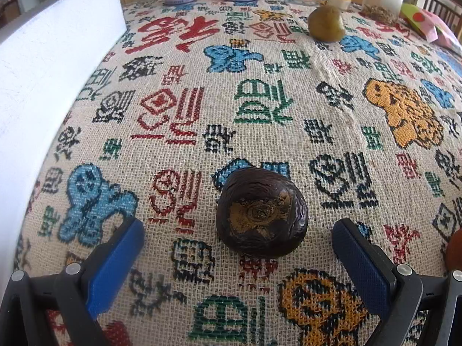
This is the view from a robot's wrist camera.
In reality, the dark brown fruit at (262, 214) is 4 cm wide.
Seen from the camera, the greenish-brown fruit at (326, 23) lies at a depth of 21 cm.
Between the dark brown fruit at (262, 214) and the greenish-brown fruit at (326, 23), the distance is 23 cm.
